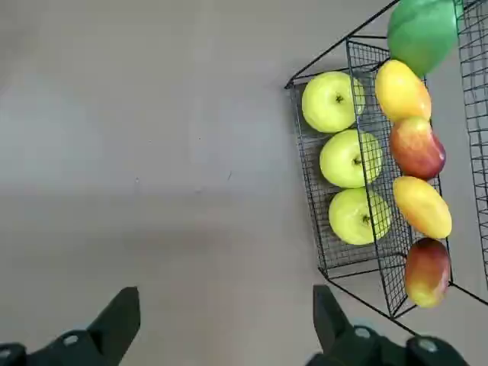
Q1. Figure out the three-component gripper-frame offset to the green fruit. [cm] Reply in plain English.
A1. 21.3 cm to the right, 20.7 cm up and 21.0 cm forward in the hand's frame.

